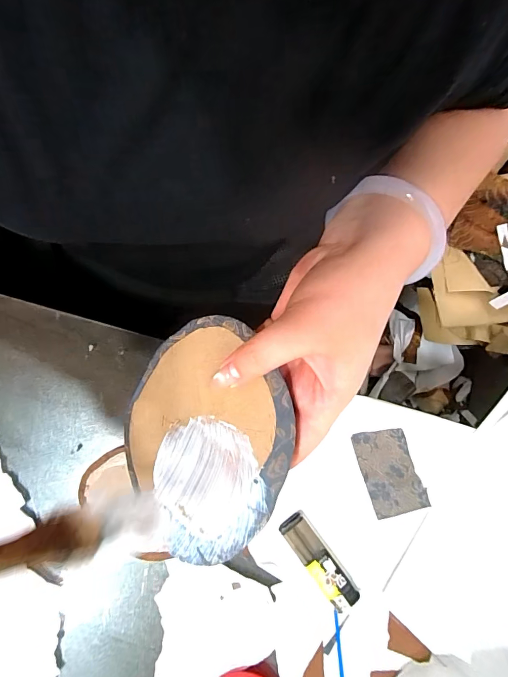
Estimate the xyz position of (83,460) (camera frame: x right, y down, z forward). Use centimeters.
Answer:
(-14.8, 10.6, 33.2)

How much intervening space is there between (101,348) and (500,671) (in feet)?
1.375

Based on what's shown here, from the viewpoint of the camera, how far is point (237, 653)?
310mm

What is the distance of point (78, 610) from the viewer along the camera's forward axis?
0.315 metres

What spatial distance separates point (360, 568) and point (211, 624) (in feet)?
0.427

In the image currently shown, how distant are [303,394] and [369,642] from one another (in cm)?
24.1

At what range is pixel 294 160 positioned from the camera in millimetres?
217

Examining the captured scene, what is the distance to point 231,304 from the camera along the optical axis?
0.463m

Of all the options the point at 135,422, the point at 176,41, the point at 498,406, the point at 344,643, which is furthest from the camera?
the point at 498,406

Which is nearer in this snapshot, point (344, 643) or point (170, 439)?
point (170, 439)

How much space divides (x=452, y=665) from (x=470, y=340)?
1.738 feet

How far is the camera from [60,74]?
170mm

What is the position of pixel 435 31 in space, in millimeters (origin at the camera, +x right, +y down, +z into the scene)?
(83, -140, 172)

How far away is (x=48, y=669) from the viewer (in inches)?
12.11

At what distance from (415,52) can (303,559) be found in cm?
34.9

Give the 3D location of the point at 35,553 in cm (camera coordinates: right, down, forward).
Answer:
(-7.5, 7.4, 13.2)

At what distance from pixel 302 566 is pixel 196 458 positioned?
0.589ft

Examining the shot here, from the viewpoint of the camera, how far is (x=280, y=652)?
0.310 m

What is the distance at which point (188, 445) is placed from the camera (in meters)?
0.208

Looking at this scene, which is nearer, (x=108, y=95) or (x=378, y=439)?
(x=108, y=95)

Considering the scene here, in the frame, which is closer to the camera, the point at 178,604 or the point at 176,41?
the point at 176,41

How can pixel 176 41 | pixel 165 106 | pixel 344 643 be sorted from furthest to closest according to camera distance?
1. pixel 344 643
2. pixel 165 106
3. pixel 176 41

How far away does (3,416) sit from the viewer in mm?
339
